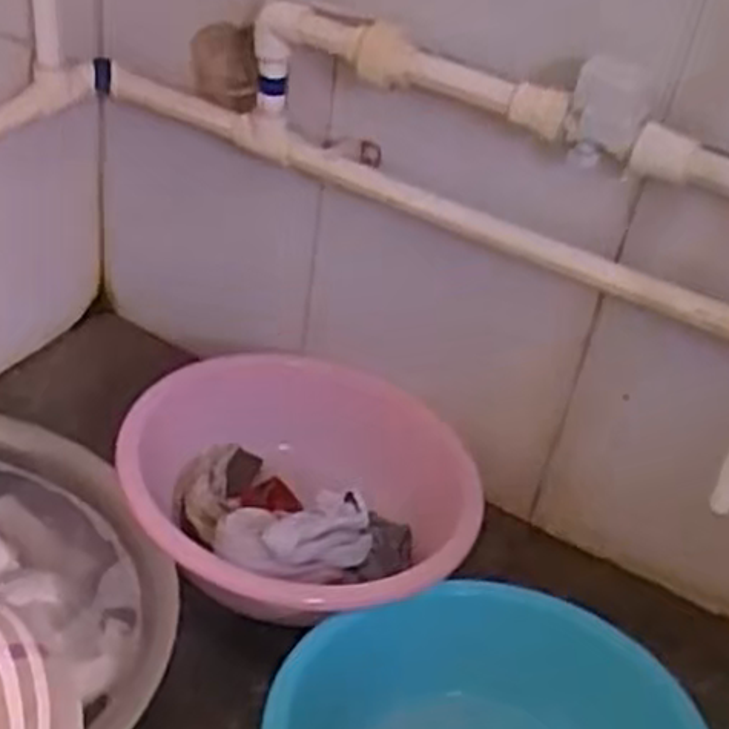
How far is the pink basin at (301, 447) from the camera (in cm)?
107.9
